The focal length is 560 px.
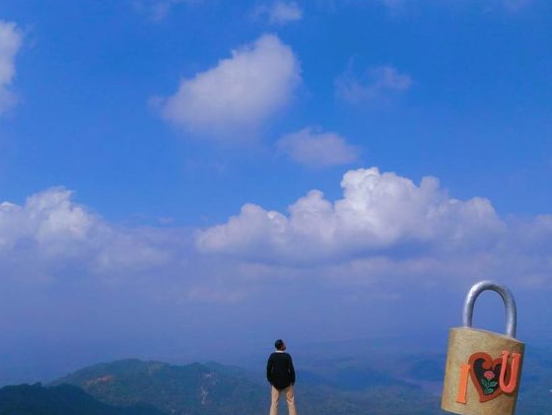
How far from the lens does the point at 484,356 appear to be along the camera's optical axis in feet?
50.2

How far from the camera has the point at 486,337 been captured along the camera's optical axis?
1528 centimetres

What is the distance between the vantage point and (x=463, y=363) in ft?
50.5

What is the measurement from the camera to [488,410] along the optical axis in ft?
50.4

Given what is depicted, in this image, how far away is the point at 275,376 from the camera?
596 inches

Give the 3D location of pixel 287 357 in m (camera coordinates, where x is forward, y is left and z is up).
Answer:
(15.42, -0.31, -4.11)

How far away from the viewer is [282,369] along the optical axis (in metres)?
15.1

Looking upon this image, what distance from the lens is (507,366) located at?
50.4 feet

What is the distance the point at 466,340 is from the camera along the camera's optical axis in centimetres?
1543

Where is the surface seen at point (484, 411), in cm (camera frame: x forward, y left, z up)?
(1535, -563, -552)

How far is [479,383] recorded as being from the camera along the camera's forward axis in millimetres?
15294
